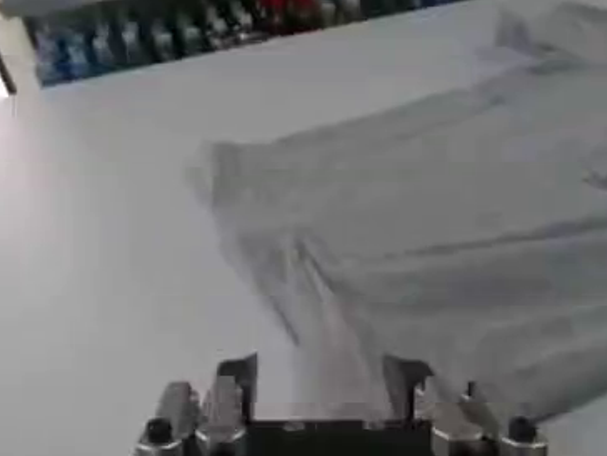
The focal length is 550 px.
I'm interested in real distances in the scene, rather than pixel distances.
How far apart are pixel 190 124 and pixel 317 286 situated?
269mm

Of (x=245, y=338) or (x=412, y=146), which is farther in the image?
(x=412, y=146)

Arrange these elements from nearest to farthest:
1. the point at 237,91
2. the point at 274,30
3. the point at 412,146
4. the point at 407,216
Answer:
the point at 407,216 → the point at 412,146 → the point at 237,91 → the point at 274,30

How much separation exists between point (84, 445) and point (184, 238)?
0.544 feet

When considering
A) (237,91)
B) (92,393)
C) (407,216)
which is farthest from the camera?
(237,91)

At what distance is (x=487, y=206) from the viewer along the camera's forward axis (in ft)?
1.302

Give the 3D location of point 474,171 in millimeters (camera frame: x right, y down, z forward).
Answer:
(133, -44, 434)

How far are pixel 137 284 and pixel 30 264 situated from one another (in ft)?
0.300

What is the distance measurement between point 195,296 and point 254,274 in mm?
41

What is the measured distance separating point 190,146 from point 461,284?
11.16 inches

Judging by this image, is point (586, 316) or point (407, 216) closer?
point (586, 316)

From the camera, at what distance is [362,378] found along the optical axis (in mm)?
292

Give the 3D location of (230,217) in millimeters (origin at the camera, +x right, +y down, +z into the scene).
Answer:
(-55, -7, 416)

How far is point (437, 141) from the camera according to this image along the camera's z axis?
0.474 metres

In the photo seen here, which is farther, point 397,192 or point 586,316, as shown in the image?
point 397,192

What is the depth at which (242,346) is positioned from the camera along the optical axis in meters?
0.319

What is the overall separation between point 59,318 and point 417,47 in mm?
485

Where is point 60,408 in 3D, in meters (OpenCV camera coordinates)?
(-0.133, 0.098, 0.295)

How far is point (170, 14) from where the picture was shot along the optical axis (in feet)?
4.888

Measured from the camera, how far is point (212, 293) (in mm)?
356

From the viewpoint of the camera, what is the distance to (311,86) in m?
0.583

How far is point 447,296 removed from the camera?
330 millimetres

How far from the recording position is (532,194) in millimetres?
405
